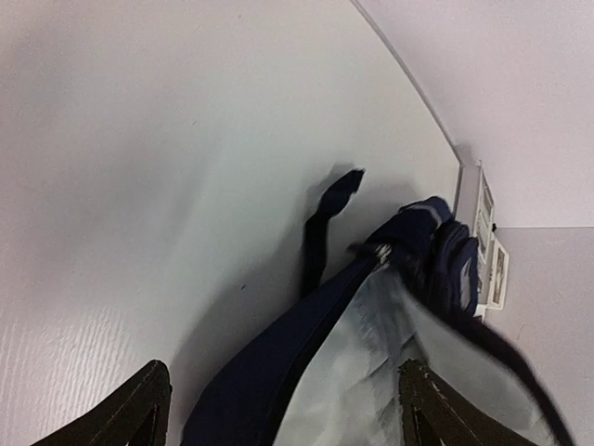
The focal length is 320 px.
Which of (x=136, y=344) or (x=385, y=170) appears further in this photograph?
(x=385, y=170)

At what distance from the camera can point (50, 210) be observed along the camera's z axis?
0.142 m

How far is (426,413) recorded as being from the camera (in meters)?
0.073

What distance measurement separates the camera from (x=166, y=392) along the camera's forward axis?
88mm

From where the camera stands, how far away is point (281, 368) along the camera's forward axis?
0.563 ft

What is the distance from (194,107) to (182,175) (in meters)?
0.049

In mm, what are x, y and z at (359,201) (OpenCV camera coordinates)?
(74, -17, 326)

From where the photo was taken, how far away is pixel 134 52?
0.173m

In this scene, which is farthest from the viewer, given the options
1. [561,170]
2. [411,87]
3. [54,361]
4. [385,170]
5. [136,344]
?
[561,170]

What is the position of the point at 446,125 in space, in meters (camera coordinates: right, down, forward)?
(0.311, -0.179, 0.552)

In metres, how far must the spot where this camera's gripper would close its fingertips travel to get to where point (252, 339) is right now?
0.146

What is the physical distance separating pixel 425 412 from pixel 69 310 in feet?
0.592

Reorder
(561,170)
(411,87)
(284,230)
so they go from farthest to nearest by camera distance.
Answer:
(561,170) → (411,87) → (284,230)

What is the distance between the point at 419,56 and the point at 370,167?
0.829 ft

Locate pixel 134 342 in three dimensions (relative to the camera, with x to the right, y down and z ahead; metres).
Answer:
(-0.097, 0.078, 0.171)

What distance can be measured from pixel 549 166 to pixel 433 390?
2.290ft

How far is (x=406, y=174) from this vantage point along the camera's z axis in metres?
0.399

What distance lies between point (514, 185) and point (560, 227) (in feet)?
0.868

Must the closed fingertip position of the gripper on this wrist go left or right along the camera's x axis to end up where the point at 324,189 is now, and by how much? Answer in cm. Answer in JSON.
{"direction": "right", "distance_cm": 3.2}

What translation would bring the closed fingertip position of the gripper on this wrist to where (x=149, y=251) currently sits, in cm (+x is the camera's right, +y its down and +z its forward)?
(-8.7, -3.1, 8.9)

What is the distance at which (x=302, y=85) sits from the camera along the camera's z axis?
0.904 feet

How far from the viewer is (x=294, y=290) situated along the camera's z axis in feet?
0.858

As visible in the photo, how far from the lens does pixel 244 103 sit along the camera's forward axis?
23.3cm

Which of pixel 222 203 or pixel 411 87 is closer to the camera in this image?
pixel 222 203

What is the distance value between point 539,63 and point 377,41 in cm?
26.4

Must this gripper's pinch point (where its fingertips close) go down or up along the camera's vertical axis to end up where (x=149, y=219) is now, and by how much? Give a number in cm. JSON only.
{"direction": "up", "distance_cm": 5.0}

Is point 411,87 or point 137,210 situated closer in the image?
point 137,210
